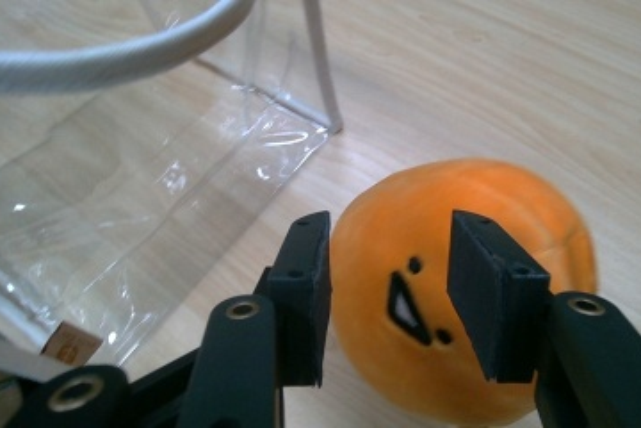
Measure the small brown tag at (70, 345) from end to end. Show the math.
True span: about 2.3 cm
Opposite edges: (52, 337), (91, 355)
Span in the image = sqrt((91 - 52)^2 + (355 - 337)^2) = 43 px
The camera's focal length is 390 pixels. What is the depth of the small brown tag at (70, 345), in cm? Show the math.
Depth = focal length * true span / span in the image = 390 * 2.3 / 43 = 20.9 cm
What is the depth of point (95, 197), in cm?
29.3
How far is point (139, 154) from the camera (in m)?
0.310
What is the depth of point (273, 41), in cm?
36.4
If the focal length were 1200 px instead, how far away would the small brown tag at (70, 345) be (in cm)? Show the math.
Depth = focal length * true span / span in the image = 1200 * 2.3 / 43 = 64.2 cm
